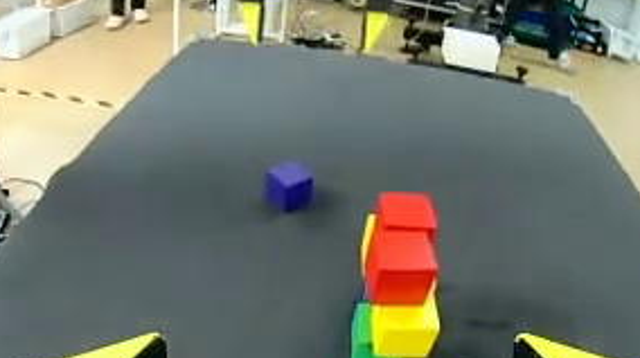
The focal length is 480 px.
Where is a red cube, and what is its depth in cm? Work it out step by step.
Location: (400, 257)
Endpoints: (402, 230), (402, 305)
Span in the image = 305 - 230 = 75 px
Actual span ≈ 3.9 cm
Distance from the camera = focal length · actual span / span in the image = 480 · 3.9 / 75 = 25.0 cm
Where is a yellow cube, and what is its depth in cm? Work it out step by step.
Location: (404, 332)
Endpoints: (373, 334), (439, 321)
Span in the image = √((439 - 373)² + (334 - 321)²) = 67 px
Actual span ≈ 3.5 cm
Distance from the camera = focal length · actual span / span in the image = 480 · 3.5 / 67 = 25.1 cm
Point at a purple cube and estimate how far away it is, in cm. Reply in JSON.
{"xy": [289, 181], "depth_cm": 42.6}
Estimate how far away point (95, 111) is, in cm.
198.4
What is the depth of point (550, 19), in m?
3.876
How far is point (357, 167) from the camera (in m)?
0.511
